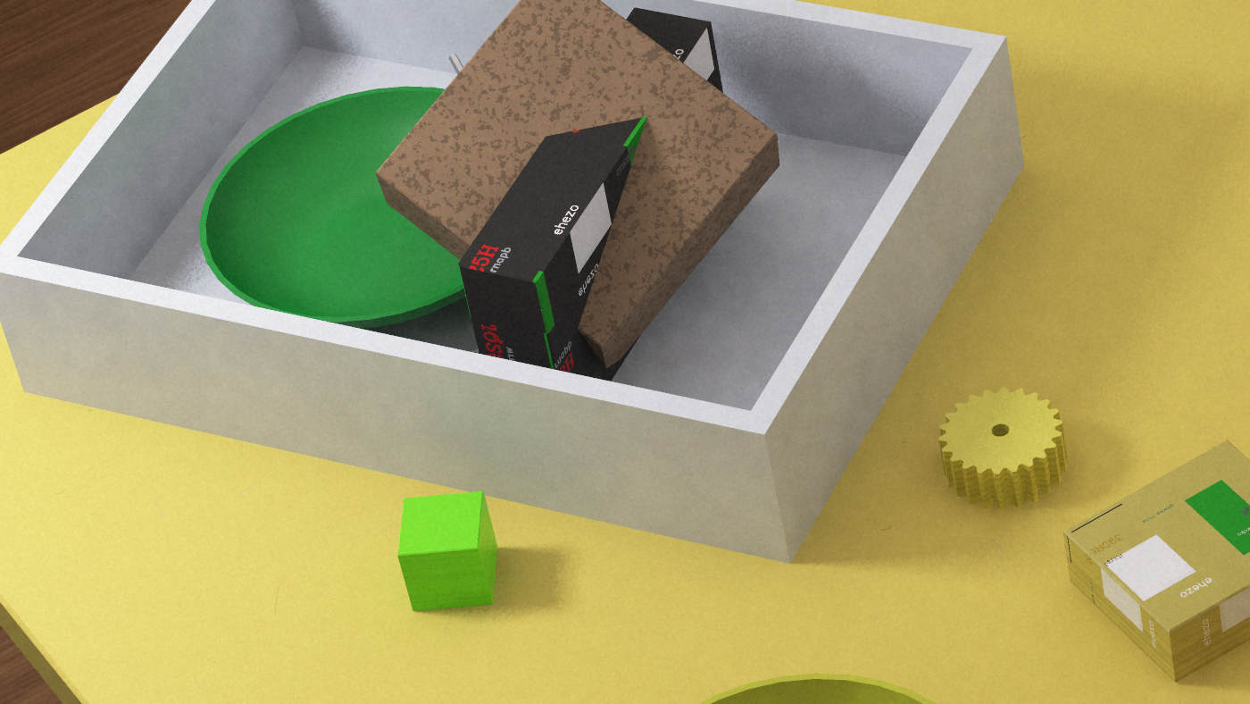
**Judge whether the box near <572, 90> lies more than 4 m away from the camera. Answer yes or no.**
No

**Give me the depth of the block near <447, 551>. Use metres. Tell me briefly.**
Around 1.99 m.

**I need the actual distance from the box near <572, 90> to the bowl near <328, 217>, not the on-screen one. Use metres. Tell me briefly.**
They're about 0.18 m apart.

